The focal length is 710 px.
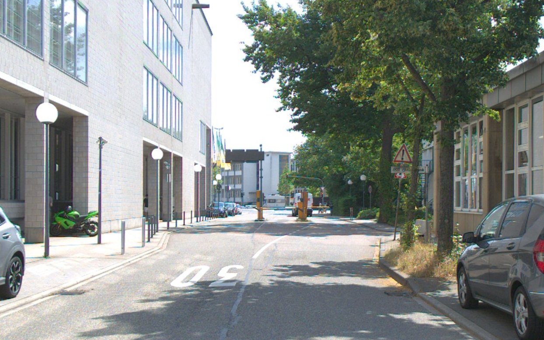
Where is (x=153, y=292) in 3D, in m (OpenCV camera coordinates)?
(-2.03, 2.01, 12.12)

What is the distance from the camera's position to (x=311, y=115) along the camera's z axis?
141ft

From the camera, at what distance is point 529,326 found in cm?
766

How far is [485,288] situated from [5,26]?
16.1 metres

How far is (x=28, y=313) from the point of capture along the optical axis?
1017 cm

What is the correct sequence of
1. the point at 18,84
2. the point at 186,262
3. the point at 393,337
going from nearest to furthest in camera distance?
the point at 393,337 → the point at 186,262 → the point at 18,84

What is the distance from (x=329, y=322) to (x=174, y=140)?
4426cm

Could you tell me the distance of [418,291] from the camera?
40.4 feet

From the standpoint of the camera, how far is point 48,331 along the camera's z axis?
8.69 m

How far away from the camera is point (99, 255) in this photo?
64.6 feet

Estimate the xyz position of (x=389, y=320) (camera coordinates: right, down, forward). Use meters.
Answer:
(1.56, 1.91, 9.27)

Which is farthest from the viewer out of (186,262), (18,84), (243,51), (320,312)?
(243,51)

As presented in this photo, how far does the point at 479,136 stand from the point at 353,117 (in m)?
18.2

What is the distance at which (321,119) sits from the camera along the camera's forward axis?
4249 centimetres

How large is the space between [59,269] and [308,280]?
19.0 ft

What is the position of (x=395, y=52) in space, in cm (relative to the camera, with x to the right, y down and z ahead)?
(212, -192, 1214)

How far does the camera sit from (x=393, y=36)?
38.9 feet

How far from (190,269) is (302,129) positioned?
94.1 ft

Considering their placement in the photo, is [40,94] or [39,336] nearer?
[39,336]

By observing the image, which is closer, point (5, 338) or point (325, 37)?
point (5, 338)

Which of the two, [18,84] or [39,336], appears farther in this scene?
[18,84]

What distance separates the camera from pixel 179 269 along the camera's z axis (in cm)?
1636

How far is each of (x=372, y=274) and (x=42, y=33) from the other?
1479 cm
